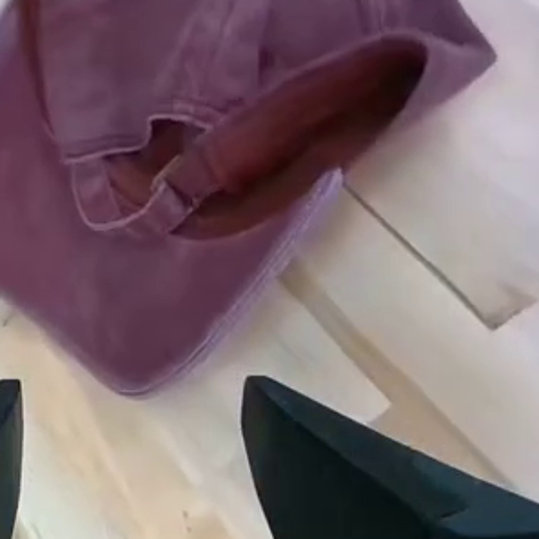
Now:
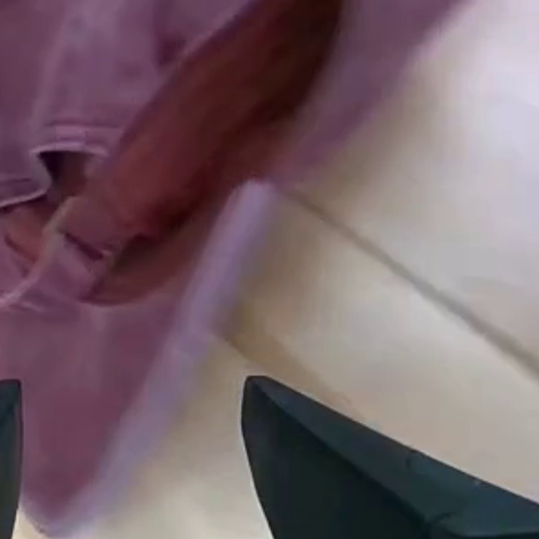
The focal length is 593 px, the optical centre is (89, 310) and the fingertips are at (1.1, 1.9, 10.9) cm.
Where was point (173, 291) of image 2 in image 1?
[252, 236]
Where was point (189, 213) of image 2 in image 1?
[265, 179]
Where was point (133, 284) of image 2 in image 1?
[215, 226]
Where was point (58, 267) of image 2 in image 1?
[159, 207]
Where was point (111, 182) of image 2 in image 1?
[213, 151]
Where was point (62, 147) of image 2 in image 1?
[176, 118]
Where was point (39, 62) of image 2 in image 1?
[162, 50]
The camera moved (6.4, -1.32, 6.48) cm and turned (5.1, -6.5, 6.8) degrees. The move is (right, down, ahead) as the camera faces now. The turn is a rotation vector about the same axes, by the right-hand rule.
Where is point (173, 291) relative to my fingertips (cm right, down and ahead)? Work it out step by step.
Same point in image 1: (252, 236)
Lens distortion: small
Without the rotation = (252, 236) rotated by (-5.1, 6.5, -6.8) degrees = (318, 264)
Parallax in x = 318 − 173 = 145 px
Pixels from centre = 318 − 89 = 229 px
Depth = (focal length × move right − pixels from centre × move ahead) ÷ parallax = (593 × 6.4 − 229 × 6.48) ÷ 145 = (3795.2 − 1483.92) ÷ 145 = 2311.28 ÷ 145 = 15.9 cm
Right of the camera = (x − centre x) × depth ÷ focal length = (173 − 89) × 15.9 ÷ 593 = 2.3 cm
Down from the camera = (y − centre y) × depth ÷ focal length = (291 − 310) × 15.9 ÷ 593 = -0.5 cm
Offset = (right, down, depth) − fingertips = (2.3, -0.5, 15.9) − (1.1, 1.9, 10.9) = (1.2, -2.4, 5.0) cm
Between the fingers? no
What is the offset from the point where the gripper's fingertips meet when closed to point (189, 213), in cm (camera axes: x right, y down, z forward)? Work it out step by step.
Same point in image 1: (265, 179)
Lens distortion: small
Without the rotation = (265, 179) rotated by (-5.1, 6.5, -6.8) degrees = (323, 205)
Parallax in x = 323 − 189 = 134 px
Pixels from centre = 323 − 89 = 234 px
Depth = (focal length × move right − pixels from centre × move ahead) ÷ parallax = (593 × 6.4 − 234 × 6.48) ÷ 134 = (3795.2 − 1516.32) ÷ 134 = 2278.88 ÷ 134 = 17.0 cm
Right of the camera = (x − centre x) × depth ÷ focal length = (189 − 89) × 17.0 ÷ 593 = 2.9 cm
Down from the camera = (y − centre y) × depth ÷ focal length = (213 − 310) × 17.0 ÷ 593 = -2.8 cm
Offset = (right, down, depth) − fingertips = (2.9, -2.8, 17.0) − (1.1, 1.9, 10.9) = (1.8, -4.7, 6.1) cm
Between the fingers? no
